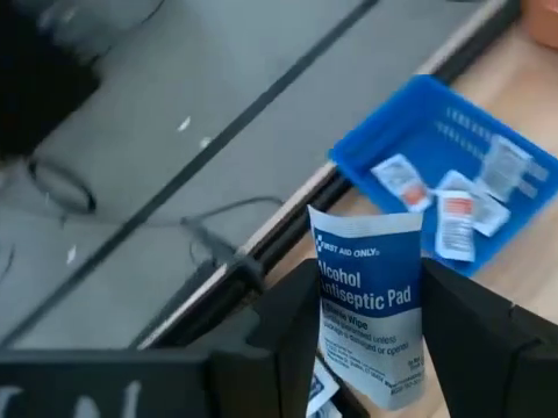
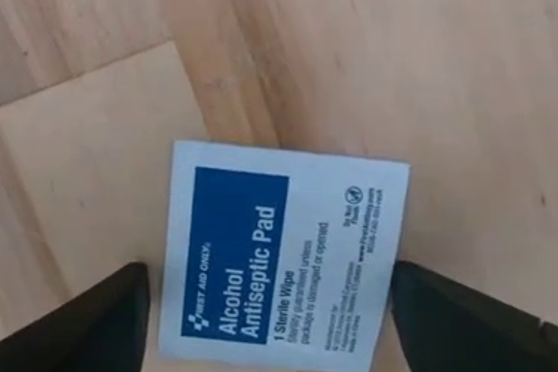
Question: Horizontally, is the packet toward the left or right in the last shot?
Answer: left

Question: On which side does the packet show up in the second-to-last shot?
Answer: right

